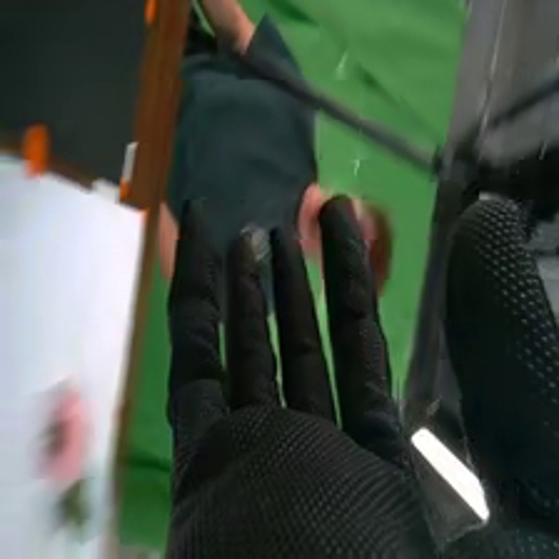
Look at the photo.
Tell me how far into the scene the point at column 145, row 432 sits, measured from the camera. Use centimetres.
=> 131.2
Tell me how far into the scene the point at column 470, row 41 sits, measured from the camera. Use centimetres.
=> 194.0
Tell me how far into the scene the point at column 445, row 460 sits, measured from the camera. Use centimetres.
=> 218.7
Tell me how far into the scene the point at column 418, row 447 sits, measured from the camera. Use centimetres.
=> 246.6
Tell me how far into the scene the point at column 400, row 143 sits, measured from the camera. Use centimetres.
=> 48.0
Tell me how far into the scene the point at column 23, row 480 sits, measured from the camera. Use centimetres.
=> 21.9
